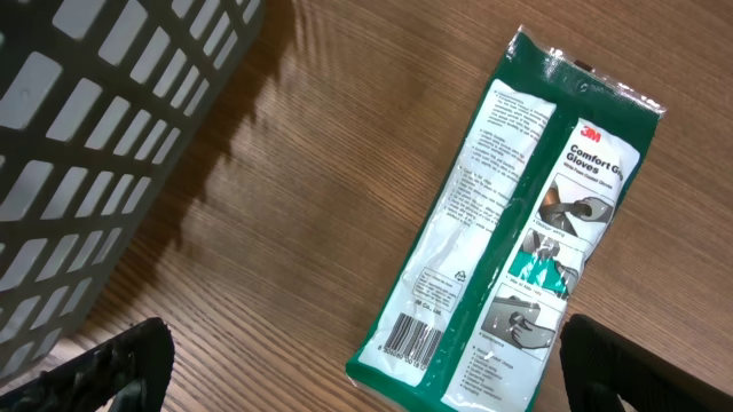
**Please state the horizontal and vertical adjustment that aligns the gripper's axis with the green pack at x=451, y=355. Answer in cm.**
right by 6.2, down by 14.5

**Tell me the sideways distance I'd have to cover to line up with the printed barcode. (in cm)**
right by 3.4

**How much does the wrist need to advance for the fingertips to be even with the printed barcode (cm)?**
12.9

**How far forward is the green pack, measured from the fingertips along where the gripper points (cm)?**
12.5

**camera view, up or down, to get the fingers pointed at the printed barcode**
down

